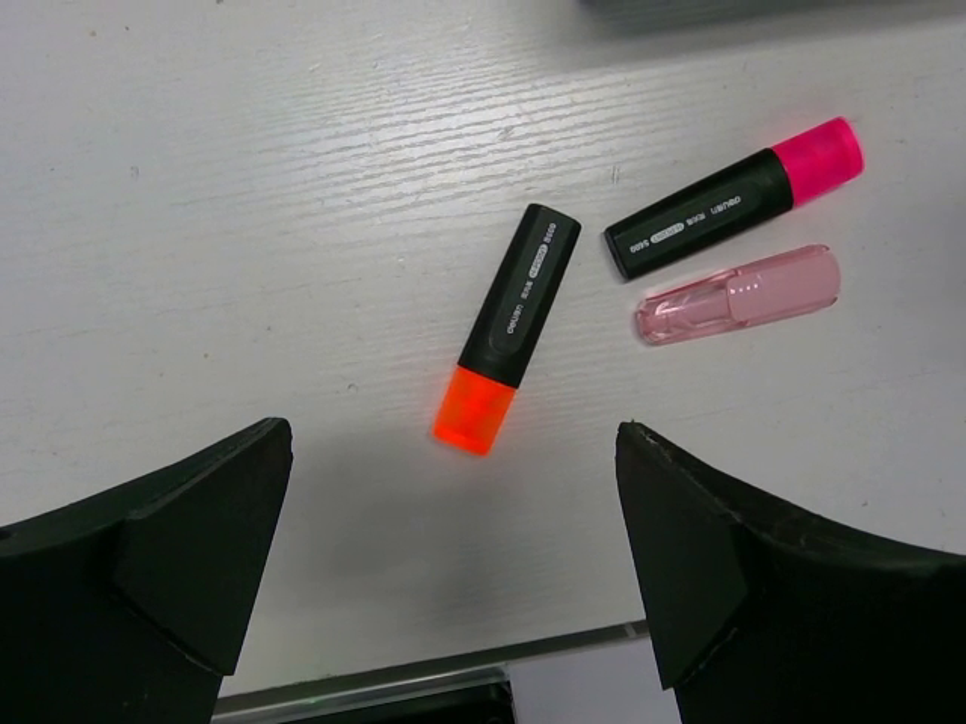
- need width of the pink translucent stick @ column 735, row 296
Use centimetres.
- 2.6 centimetres
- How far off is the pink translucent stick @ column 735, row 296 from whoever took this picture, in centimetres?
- 24.5 centimetres
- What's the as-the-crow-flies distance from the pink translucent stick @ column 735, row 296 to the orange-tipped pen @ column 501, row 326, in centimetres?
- 9.9 centimetres
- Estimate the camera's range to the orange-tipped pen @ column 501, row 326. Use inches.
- 9.4 inches
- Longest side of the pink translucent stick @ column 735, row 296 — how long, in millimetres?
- 87 millimetres
